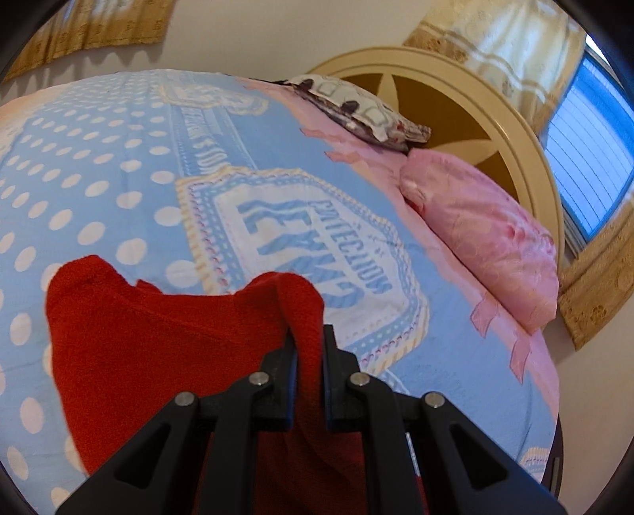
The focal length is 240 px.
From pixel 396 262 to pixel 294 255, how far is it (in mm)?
167

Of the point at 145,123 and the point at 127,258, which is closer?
the point at 127,258

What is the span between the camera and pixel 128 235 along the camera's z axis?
7.12 inches

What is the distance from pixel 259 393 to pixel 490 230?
557mm

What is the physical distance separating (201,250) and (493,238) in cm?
54.4

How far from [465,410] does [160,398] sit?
30.7 cm

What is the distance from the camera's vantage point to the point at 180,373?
0.414 ft

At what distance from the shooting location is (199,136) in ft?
1.08

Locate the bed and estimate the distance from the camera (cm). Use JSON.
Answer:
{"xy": [118, 166], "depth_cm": 22.0}

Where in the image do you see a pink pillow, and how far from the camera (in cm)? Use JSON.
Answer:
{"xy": [483, 238], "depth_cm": 41.9}

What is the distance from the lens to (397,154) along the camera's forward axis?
79.5 cm

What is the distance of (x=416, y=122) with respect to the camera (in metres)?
0.83

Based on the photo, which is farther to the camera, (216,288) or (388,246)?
(388,246)

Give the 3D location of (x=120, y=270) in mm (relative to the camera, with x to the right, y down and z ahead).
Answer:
(-161, 0, 161)

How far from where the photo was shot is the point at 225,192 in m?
0.28

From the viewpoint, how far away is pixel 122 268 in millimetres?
162

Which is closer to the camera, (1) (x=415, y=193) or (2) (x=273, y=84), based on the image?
(1) (x=415, y=193)

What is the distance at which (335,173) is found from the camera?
1.451ft

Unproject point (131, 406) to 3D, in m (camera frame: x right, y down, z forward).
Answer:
(-0.106, 0.081, 0.098)

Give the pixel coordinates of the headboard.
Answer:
(511,131)
